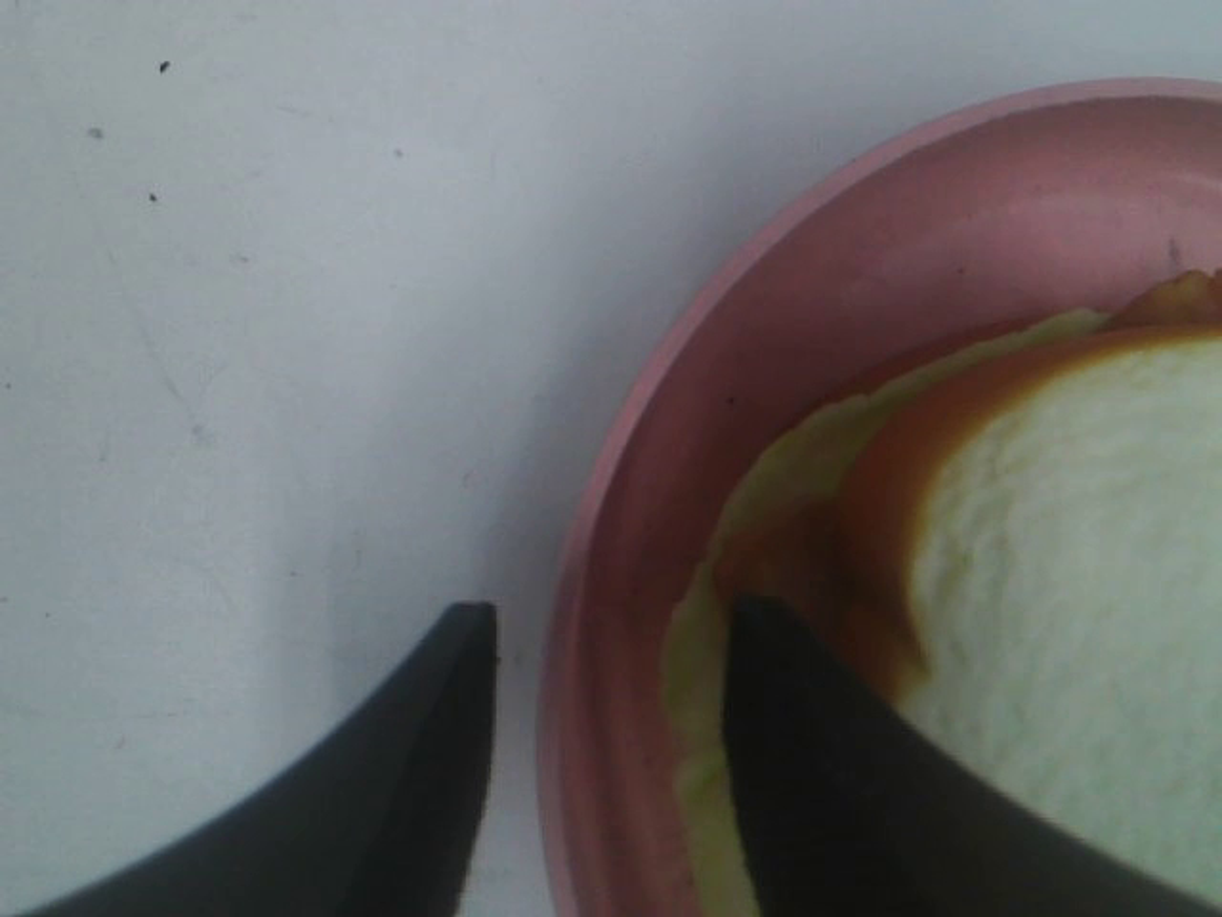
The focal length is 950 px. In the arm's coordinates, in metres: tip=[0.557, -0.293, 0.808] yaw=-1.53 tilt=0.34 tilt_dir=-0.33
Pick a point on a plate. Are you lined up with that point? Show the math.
Plate: pixel (629, 478)
Where the gripper would land: (584, 612)
Offset right in the picture ≈ 0.008 m
Offset up in the picture ≈ 0.021 m
Picture right, in the arm's axes = (cos(yaw), sin(yaw)) = (cos(-1.53), sin(-1.53)) = (0.041, -0.999)
Picture up, in the arm's axes = (-sin(yaw), cos(yaw)) = (0.999, 0.041)
Move = offset right × picture right + offset up × picture up = 0.008 × (0.041, -0.999) + 0.021 × (0.999, 0.041) = (0.021, -0.007) m
Target = tip + move = (0.557, -0.293) + (0.021, -0.007) = (0.578, -0.300) m
Distance to move = √(0.021² + (-0.007)²) = 0.022 m
Lined up (within 0.02 m)? 0.022 ≥ 0.02, so no
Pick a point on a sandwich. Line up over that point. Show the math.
Sandwich: pixel (1070, 572)
Where the gripper would land: (584, 612)
Offset right in the picture ≈ 0.065 m
Offset up in the picture ≈ 0.010 m
Picture right, in the arm's axes = (cos(yaw), sin(yaw)) = (cos(-1.53), sin(-1.53)) = (0.041, -0.999)
Picture up, in the arm's axes = (-sin(yaw), cos(yaw)) = (0.999, 0.041)
Move = offset right × picture right + offset up × picture up = 0.065 × (0.041, -0.999) + 0.010 × (0.999, 0.041) = (0.013, -0.065) m
Target = tip + move = (0.557, -0.293) + (0.013, -0.065) = (0.570, -0.358) m
Distance to move = √(0.013² + (-0.065)²) = 0.066 m
Lined up to begin with (within 0.02 m)? 0.066 ≥ 0.02, so no
